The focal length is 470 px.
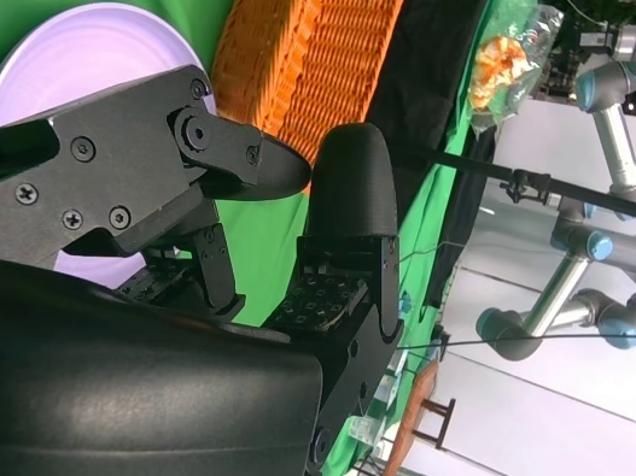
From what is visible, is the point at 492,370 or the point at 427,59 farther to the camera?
the point at 492,370

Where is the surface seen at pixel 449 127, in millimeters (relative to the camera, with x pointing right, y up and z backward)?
(274, 231, -975)

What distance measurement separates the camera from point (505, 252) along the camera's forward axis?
1944 millimetres

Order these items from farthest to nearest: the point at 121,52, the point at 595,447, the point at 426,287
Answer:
the point at 595,447 → the point at 426,287 → the point at 121,52

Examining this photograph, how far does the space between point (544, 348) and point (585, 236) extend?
2.314 feet

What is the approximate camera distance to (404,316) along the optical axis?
1.102 m

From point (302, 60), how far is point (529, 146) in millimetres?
1705

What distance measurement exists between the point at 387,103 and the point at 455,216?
440mm

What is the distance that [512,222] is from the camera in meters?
1.691

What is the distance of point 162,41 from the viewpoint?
341mm

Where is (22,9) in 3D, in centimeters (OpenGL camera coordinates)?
(-16.4, 12.7, -26.5)

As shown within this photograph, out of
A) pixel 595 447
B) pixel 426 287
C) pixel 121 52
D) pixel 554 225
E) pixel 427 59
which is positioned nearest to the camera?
pixel 121 52

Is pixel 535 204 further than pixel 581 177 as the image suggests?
No

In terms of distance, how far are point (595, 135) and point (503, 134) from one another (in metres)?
0.352

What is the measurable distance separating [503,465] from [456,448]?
0.190 m

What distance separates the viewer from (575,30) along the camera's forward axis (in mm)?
1117

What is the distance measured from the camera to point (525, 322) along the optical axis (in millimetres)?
1448

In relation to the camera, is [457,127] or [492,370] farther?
[492,370]

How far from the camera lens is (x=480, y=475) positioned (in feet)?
6.070

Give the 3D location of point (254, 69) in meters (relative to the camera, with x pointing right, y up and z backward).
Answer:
(-0.052, 0.137, -0.385)

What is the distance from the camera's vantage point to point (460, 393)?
1.968m

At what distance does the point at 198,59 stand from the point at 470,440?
1955 mm

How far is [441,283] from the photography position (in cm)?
139.9
